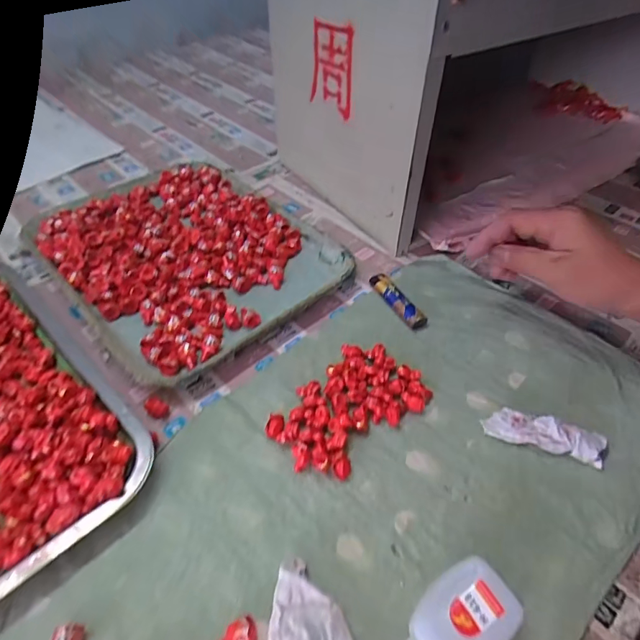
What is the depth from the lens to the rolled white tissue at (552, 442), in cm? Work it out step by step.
Opposite edges: (482, 420), (606, 456)
Physical size across the view ≈ 10.2 cm
Apparent size = √((606 - 482)² + (456 - 420)²) = 129 px
Focal length ≈ 450 px
Depth = focal length × physical size / apparent size = 450 × 10.2 / 129 = 35.6 cm
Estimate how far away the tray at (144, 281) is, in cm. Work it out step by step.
Opposite edges: (126, 370), (333, 241)
Physical size across the view ≈ 27.9 cm
Apparent size = √((333 - 126)² + (370 - 241)²) = 244 px
Depth = focal length × physical size / apparent size = 450 × 27.9 / 244 = 51.5 cm
